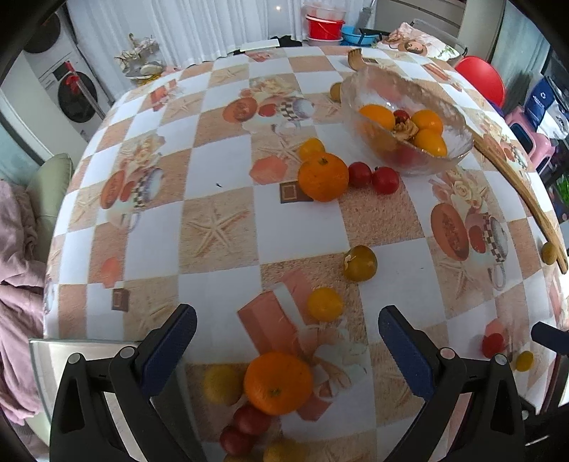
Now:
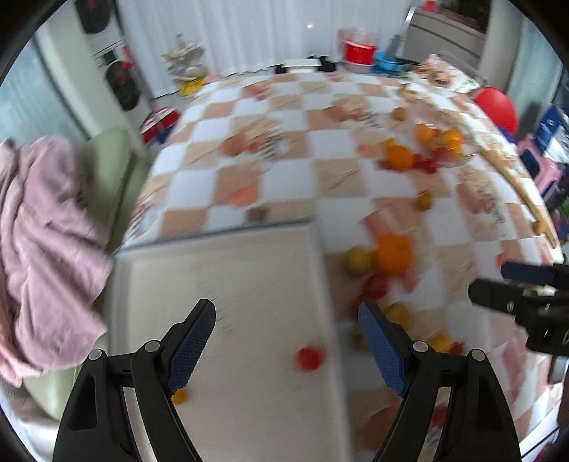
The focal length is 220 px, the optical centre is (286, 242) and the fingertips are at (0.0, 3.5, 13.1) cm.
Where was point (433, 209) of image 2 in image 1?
[379, 273]
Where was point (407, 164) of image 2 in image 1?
[336, 187]
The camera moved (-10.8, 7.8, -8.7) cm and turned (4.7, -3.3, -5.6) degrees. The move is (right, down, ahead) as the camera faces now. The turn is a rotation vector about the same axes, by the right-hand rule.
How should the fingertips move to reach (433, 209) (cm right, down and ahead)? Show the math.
Match in image 1: (379, 273)
Lens distortion: too large to triangulate
Depth by eye ≈ 22.2 cm
Right of the camera ≈ 17.8 cm
Down from the camera ≈ -4.1 cm
From the fingertips = (right, down, depth) − fingertips = (17.8, -4.1, 22.2) − (0.0, 3.5, 13.1) = (17.8, -7.6, 9.1) cm
Is that point where the fingertips would close? no
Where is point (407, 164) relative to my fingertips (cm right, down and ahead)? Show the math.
Match in image 1: (336, 187)
Lens distortion: too large to triangulate
Depth by eye ≈ 23.4 cm
Right of the camera ≈ 15.1 cm
Down from the camera ≈ -9.8 cm
From the fingertips = (right, down, depth) − fingertips = (15.1, -9.8, 23.4) − (0.0, 3.5, 13.1) = (15.1, -13.3, 10.3) cm
Is that point where the fingertips would close? no
